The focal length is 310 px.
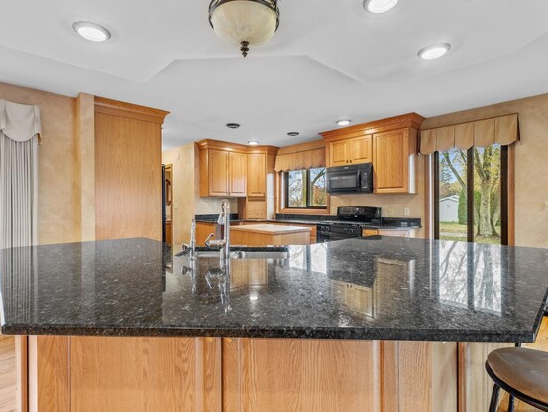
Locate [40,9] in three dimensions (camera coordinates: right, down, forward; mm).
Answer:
(-1186, -994, 1507)

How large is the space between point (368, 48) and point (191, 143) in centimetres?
407

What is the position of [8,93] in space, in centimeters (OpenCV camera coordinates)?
(-244, -103, 272)

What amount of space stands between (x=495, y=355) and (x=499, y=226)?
3.02m

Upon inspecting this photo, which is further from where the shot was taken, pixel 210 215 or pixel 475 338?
pixel 210 215

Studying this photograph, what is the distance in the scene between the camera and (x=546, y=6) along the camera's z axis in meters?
1.56

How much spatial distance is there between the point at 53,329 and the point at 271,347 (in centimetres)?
51

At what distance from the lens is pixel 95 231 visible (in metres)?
3.06

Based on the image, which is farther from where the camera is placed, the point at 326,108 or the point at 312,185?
the point at 312,185

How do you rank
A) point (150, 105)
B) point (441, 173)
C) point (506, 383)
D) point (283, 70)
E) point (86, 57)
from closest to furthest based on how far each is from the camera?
point (506, 383), point (86, 57), point (283, 70), point (150, 105), point (441, 173)

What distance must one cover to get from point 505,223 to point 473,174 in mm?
674

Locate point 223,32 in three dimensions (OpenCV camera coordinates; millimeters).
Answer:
(-229, -781, 1371)

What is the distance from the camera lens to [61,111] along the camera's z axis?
301cm

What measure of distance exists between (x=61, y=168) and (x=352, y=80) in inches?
116

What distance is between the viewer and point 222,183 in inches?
217

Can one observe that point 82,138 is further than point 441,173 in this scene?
No

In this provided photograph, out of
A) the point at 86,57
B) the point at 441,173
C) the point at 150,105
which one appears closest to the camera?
the point at 86,57

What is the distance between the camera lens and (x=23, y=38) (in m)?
1.76

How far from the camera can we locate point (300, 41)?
187 centimetres

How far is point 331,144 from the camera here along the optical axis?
4.78m

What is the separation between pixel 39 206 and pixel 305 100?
288 centimetres

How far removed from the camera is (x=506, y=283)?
41.2 inches

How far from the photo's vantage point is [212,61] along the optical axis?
92.2 inches
